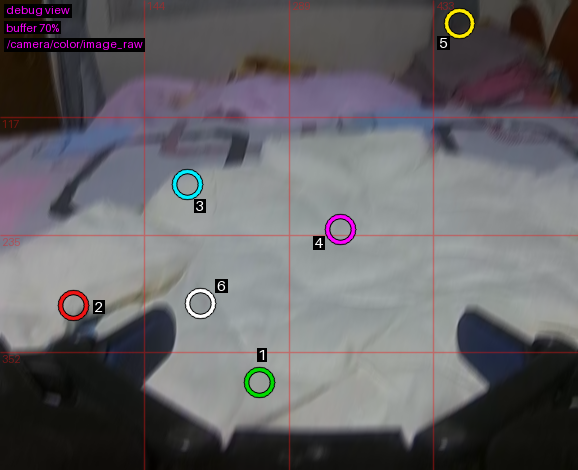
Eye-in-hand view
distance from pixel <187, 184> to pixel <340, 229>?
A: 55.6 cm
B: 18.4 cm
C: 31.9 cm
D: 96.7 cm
B
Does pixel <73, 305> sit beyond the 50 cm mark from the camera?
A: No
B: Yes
A
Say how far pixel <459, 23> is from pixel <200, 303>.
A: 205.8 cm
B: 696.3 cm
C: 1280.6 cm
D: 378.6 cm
A
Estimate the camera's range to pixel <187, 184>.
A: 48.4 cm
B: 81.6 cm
A
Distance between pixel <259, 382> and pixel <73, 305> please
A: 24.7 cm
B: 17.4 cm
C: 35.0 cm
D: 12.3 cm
B
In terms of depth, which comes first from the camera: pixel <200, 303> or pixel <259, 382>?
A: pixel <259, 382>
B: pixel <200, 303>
A
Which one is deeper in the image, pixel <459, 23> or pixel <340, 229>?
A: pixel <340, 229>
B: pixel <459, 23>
B
